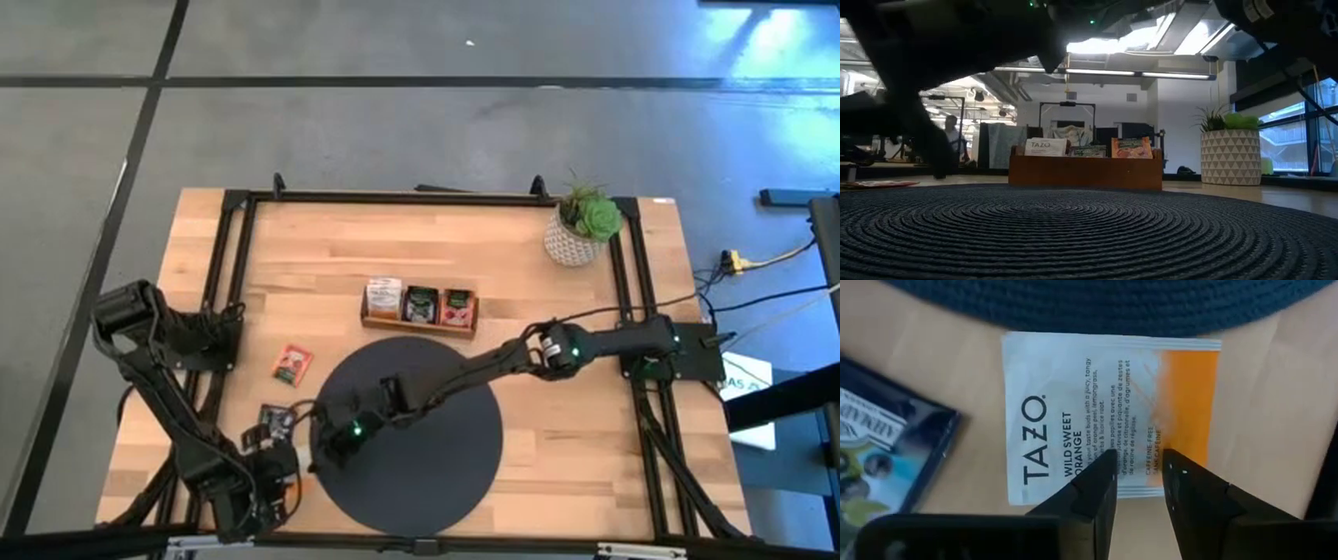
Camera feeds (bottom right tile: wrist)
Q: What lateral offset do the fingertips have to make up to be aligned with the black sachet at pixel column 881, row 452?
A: Left: 9.1 cm
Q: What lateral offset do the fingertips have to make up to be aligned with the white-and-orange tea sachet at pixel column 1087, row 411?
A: Left: 1.8 cm
